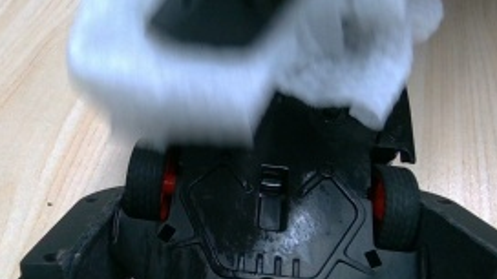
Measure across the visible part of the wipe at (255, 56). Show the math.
Physical span ≈ 6.7 cm
Opposite edges: (68, 56), (412, 56)
Span in pixels = 412 - 68 = 344 px
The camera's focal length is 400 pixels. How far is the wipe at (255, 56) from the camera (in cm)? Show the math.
Distance = focal length * physical span / span in pixels = 400 * 6.7 / 344 = 7.8 cm
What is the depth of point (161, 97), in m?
0.075
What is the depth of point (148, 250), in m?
0.076
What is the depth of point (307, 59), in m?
0.078
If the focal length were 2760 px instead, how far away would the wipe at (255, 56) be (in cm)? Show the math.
Distance = focal length * physical span / span in pixels = 2760 * 6.7 / 344 = 53.8 cm
